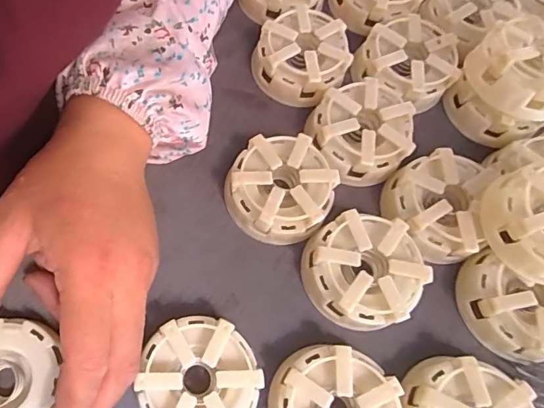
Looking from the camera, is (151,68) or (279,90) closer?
(151,68)

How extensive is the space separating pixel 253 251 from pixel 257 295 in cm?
2.7

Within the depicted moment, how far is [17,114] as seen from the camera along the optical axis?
214 mm

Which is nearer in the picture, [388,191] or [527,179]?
[527,179]

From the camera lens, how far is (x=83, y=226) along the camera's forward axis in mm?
211

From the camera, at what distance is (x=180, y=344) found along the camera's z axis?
0.246 metres

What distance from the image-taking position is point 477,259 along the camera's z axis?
31.9 centimetres

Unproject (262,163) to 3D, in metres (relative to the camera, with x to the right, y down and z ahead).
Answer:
(-0.009, -0.026, 0.301)

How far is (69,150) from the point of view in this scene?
225mm

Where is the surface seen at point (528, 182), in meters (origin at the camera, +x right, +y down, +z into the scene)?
(0.132, -0.013, 0.284)

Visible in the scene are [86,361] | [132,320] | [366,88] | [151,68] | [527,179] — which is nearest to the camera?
[86,361]

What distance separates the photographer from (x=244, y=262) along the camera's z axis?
0.977 ft

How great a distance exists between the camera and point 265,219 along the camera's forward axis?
27.8 cm

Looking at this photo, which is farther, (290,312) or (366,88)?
(366,88)

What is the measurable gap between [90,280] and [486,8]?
0.340m

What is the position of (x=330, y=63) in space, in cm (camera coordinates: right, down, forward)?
(3.8, -10.0, 34.1)

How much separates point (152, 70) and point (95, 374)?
16.0 cm

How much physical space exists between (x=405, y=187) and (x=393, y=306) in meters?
0.078

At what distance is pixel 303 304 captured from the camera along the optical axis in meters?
0.298

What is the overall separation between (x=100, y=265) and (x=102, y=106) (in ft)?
0.296

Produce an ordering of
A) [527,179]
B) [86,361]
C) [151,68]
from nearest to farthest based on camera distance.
[86,361] < [151,68] < [527,179]

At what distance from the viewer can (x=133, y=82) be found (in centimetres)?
25.1

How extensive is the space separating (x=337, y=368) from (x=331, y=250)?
0.062 meters
